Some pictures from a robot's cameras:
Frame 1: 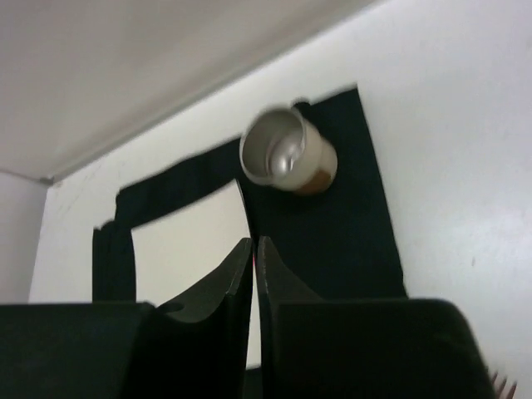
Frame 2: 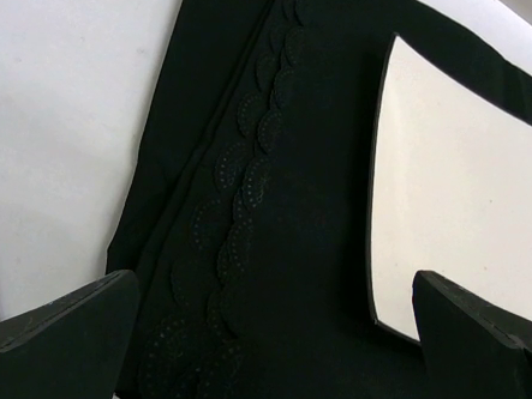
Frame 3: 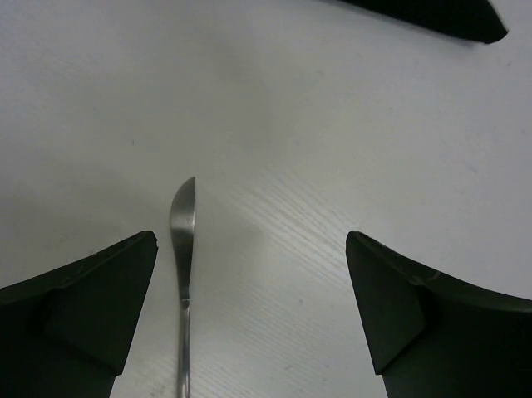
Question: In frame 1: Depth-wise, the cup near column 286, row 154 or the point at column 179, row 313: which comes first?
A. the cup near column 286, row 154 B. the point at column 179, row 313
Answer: B.

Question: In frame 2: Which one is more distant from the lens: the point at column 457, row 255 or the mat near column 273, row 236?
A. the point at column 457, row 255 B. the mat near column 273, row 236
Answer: A.

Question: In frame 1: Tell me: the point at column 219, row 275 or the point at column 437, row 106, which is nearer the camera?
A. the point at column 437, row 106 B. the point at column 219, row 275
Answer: B.

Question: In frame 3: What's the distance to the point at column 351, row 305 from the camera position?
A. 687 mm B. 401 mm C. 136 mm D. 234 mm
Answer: D.

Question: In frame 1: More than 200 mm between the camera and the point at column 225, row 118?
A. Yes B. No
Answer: A.

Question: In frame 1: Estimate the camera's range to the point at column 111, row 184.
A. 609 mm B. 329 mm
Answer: A.

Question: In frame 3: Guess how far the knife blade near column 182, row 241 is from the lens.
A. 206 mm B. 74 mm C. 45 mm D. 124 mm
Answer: A.

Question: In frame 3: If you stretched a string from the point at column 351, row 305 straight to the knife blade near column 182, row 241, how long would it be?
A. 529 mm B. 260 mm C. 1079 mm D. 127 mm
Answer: D.

